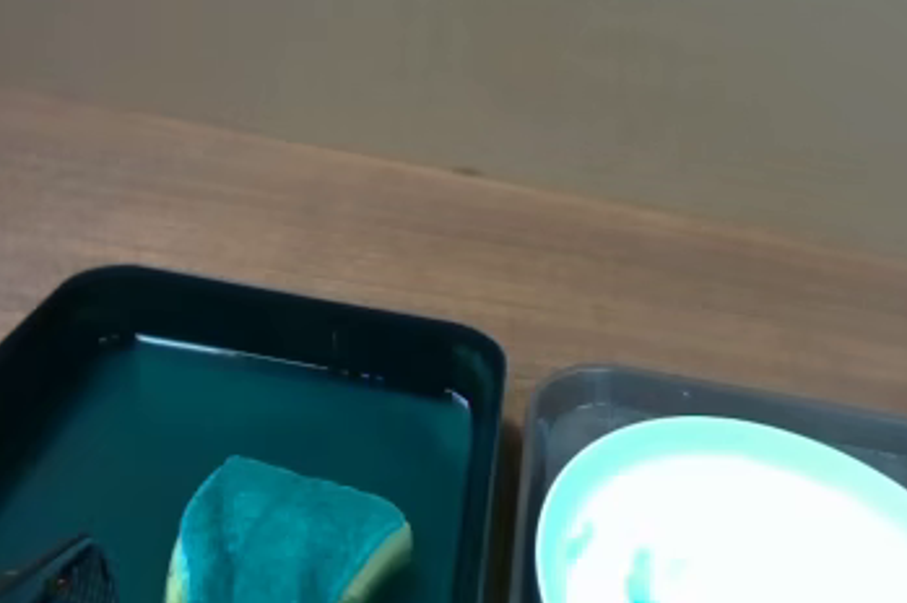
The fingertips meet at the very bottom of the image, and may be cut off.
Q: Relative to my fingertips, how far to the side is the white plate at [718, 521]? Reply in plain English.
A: It's 8 cm right.
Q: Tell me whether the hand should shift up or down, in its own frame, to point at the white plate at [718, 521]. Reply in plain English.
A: Move down.
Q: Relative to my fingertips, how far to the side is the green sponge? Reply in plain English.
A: It's 8 cm left.
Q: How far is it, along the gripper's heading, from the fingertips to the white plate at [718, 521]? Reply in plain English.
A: About 21 cm.
